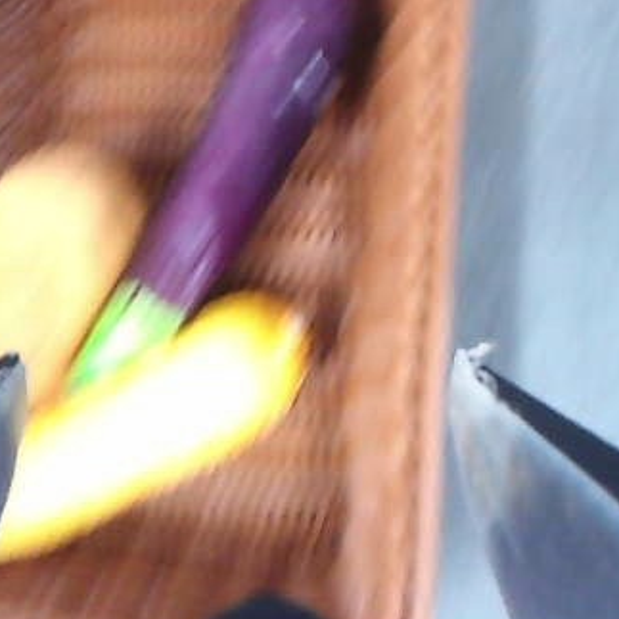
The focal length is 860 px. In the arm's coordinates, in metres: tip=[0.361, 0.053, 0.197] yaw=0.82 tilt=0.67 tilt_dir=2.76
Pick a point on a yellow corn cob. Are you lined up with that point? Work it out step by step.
Yellow corn cob: at (144, 422)
Going straight down, the gripper lands at: (375, 402)
Offset right in the image ≈ -0.072 m
Offset up in the image ≈ -0.007 m
Image right, in the arm's axes = (cos(yaw), sin(yaw)) = (cos(0.82), sin(0.82)) = (0.682, 0.731)
Image up, in the arm's axes = (-sin(yaw), cos(yaw)) = (-0.731, 0.682)
Move = offset right × image right + offset up × image up = -0.072 × (0.682, 0.731) + (-0.007) × (-0.731, 0.682) = (-0.044, -0.057) m
Target = tip + move = (0.361, 0.053) + (-0.044, -0.057) = (0.317, -0.004) m
Distance to move = √((-0.044)² + (-0.057)²) = 0.072 m
Lined up (within 0.02 m)? 0.072 ≥ 0.02, so no
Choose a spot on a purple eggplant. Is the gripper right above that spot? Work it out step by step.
Purple eggplant: at (259, 125)
Going straight down, the gripper lands at: (375, 402)
Offset right in the image ≈ -0.032 m
Offset up in the image ≈ 0.084 m
Image right, in the arm's axes = (cos(yaw), sin(yaw)) = (cos(0.82), sin(0.82)) = (0.682, 0.731)
Image up, in the arm's axes = (-sin(yaw), cos(yaw)) = (-0.731, 0.682)
Move = offset right × image right + offset up × image up = -0.032 × (0.682, 0.731) + 0.084 × (-0.731, 0.682) = (-0.083, 0.034) m
Target = tip + move = (0.361, 0.053) + (-0.083, 0.034) = (0.278, 0.087) m
Distance to move = √((-0.083)² + 0.034²) = 0.090 m
Lined up (within 0.02 m)? 0.090 ≥ 0.02, so no
